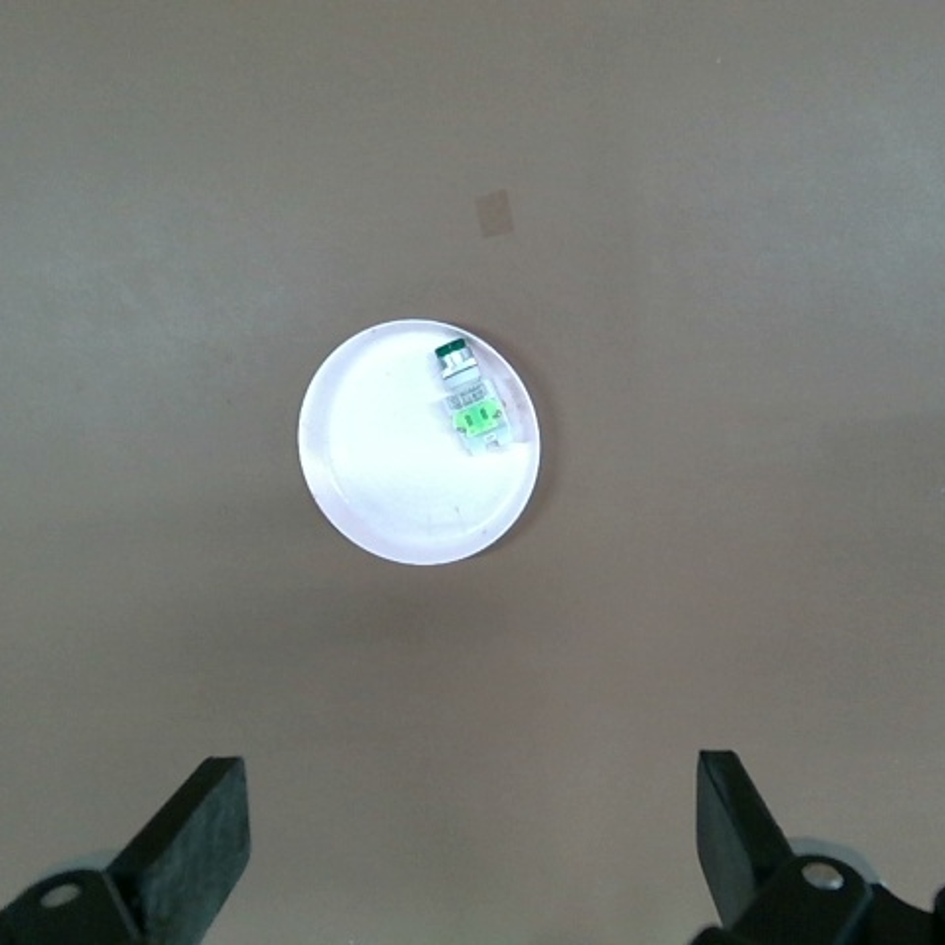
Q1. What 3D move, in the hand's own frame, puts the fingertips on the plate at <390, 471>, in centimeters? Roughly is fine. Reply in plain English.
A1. The plate at <390, 471> is 9 centimeters to the left, 3 centimeters up and 43 centimeters forward.

